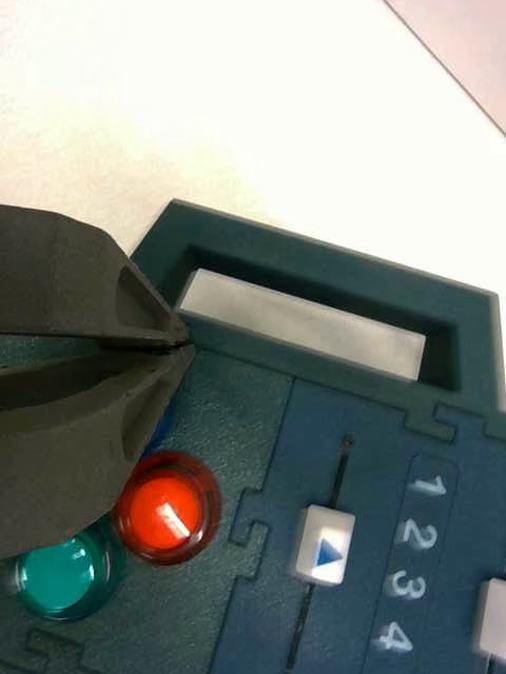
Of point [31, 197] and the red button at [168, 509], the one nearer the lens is the red button at [168, 509].
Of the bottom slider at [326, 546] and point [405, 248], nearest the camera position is the bottom slider at [326, 546].
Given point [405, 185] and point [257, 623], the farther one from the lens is point [405, 185].
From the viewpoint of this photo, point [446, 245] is twenty-three centimetres away.
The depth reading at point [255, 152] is twenty-three centimetres.
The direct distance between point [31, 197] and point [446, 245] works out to twenty-two centimetres.
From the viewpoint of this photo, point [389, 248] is twenty-three centimetres away.
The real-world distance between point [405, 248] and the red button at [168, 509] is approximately seventeen centimetres.
